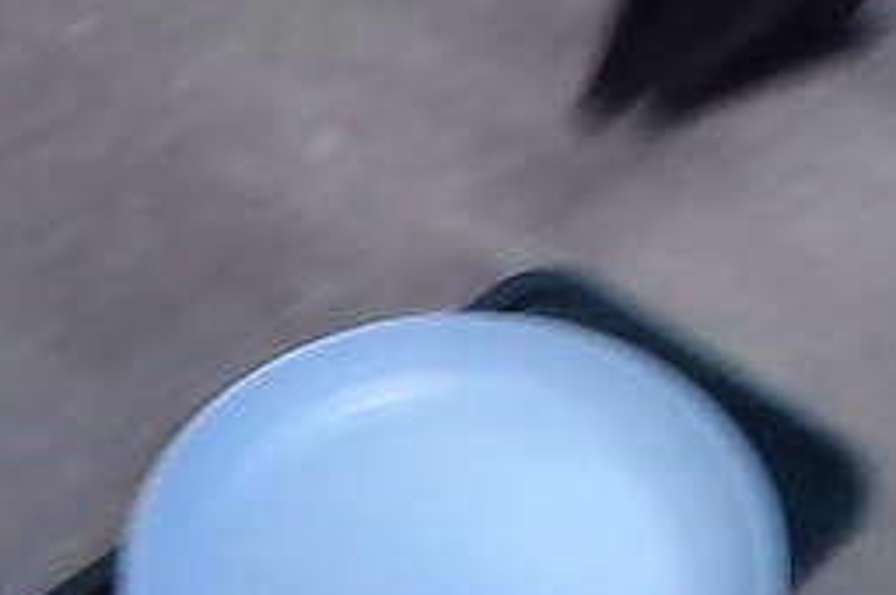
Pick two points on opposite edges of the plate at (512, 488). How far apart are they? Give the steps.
True size ≈ 21.0 cm
Edges: (124, 577), (785, 577)
Apparent size = 785 - 124 = 661 px
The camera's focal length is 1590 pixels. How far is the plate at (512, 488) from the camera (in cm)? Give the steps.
Depth = focal length × true size / apparent size = 1590 × 21.0 / 661 = 50.5 cm
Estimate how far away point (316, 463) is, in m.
0.560
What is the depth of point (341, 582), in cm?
52.3
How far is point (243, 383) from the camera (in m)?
0.557
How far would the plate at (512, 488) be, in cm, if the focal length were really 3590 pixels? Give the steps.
Depth = focal length × true size / apparent size = 3590 × 21.0 / 661 = 114.1 cm
